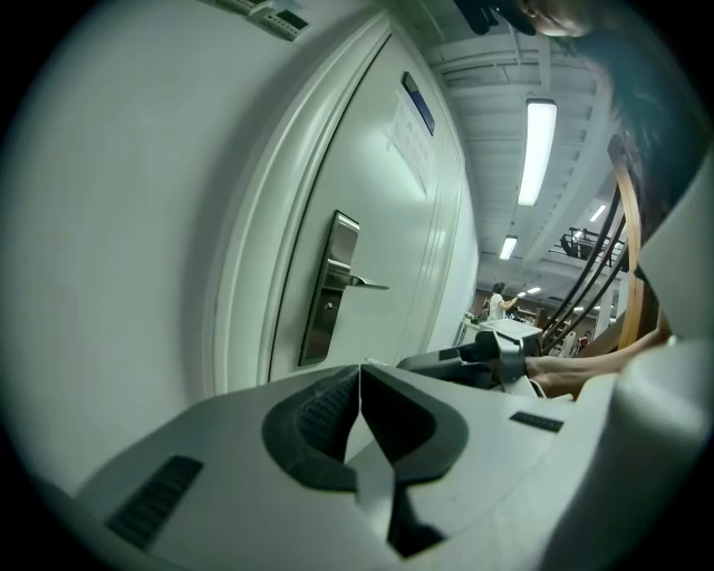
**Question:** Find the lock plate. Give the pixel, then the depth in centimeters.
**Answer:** (329,291), 32.9cm

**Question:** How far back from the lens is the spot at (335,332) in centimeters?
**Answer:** 38.0

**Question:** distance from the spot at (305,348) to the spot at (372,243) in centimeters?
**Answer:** 28.7

